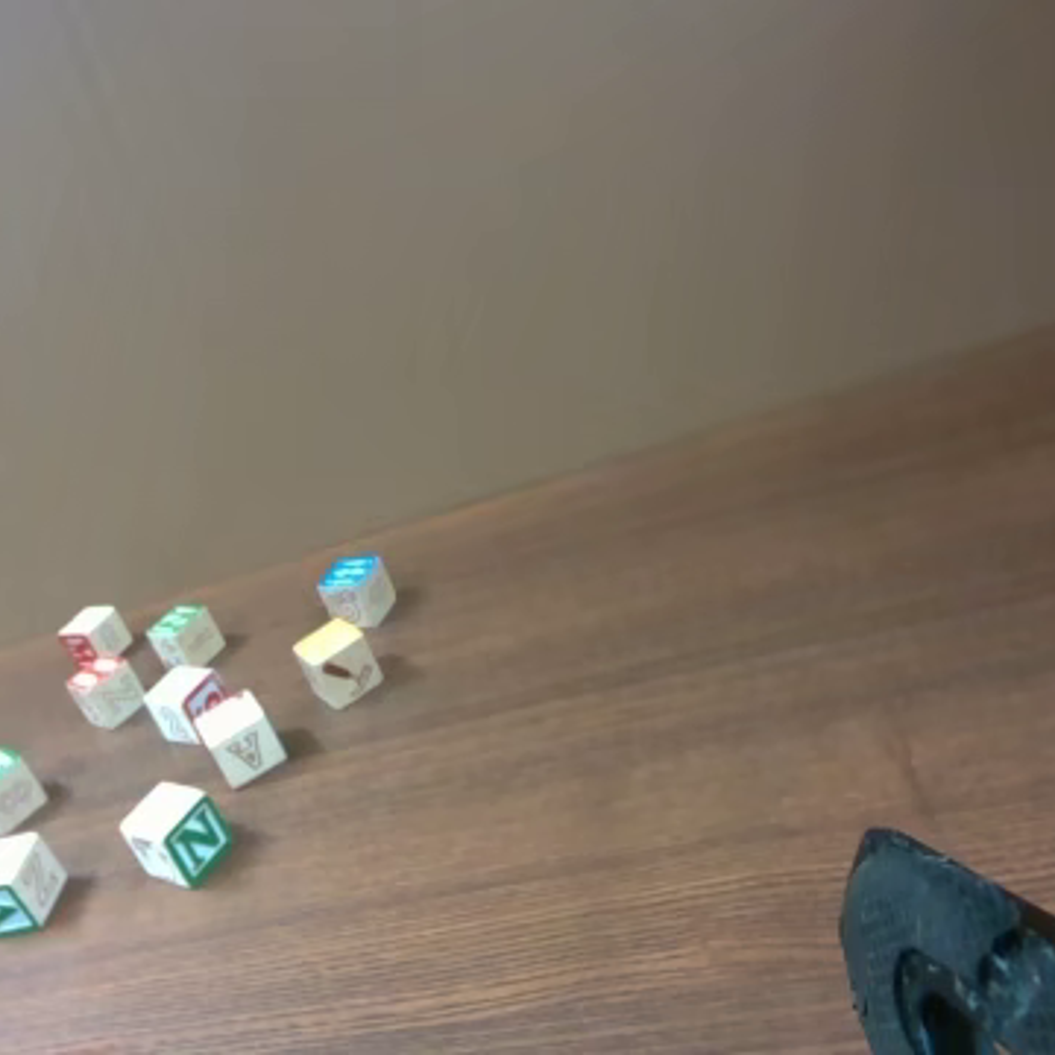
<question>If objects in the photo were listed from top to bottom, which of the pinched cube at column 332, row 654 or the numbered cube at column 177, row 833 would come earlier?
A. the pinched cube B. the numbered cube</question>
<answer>A</answer>
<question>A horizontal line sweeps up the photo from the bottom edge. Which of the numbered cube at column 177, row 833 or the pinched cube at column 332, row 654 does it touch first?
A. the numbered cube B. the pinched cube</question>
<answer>A</answer>
